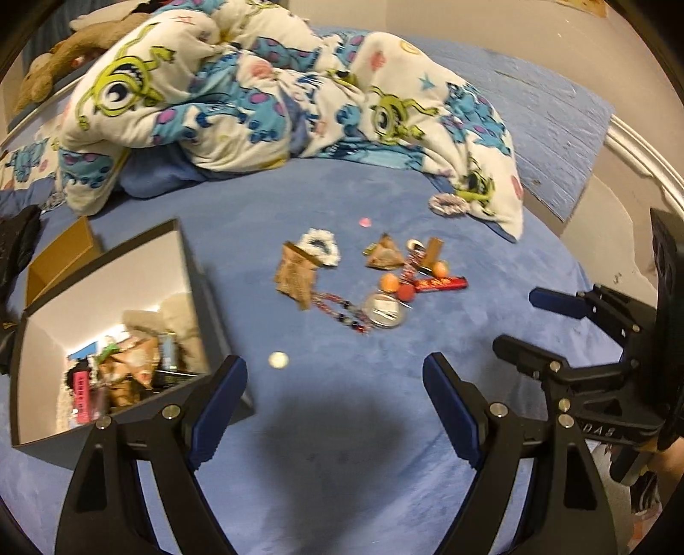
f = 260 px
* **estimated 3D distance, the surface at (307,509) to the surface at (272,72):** 80.4 centimetres
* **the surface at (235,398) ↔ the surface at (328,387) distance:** 17.8 centimetres
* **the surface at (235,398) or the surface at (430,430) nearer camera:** The surface at (235,398)
